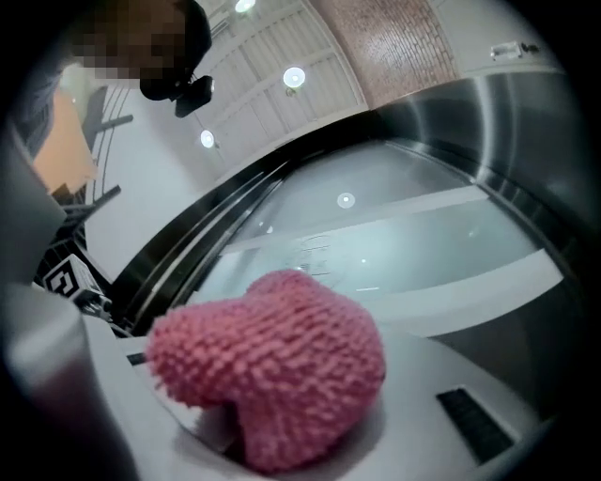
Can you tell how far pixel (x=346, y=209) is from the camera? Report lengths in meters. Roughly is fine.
approximately 0.29 meters
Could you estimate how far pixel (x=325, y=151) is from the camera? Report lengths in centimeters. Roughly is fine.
approximately 102 centimeters
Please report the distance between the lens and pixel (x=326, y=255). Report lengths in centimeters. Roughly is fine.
approximately 22 centimeters
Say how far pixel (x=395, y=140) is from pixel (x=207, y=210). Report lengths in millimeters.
approximately 1729 millimeters
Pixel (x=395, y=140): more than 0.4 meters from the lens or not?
yes
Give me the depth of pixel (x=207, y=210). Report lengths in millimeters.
approximately 1371 millimeters
